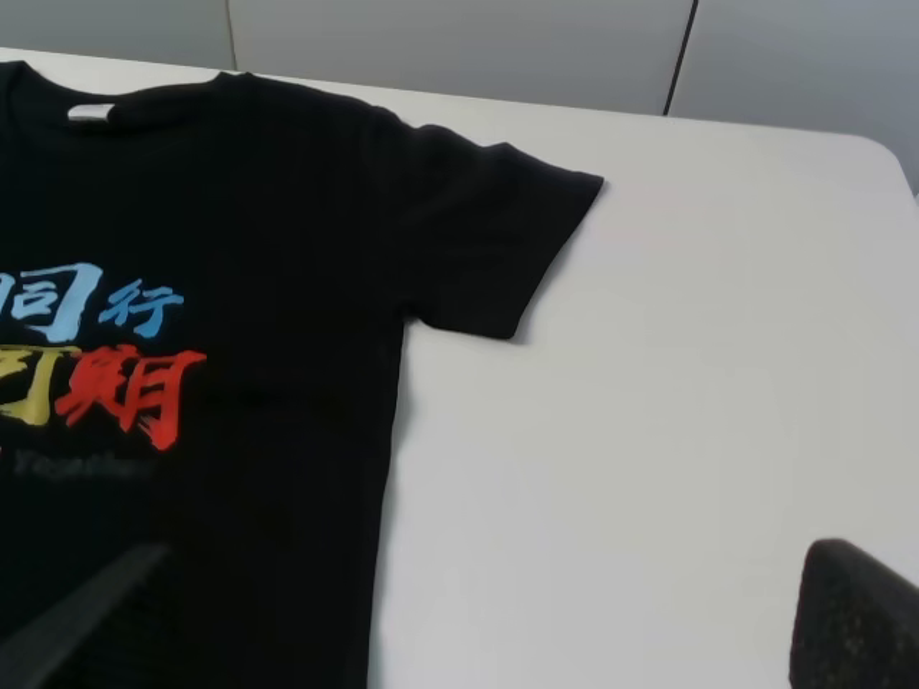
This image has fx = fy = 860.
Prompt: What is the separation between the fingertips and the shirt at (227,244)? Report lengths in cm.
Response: 44.4 cm

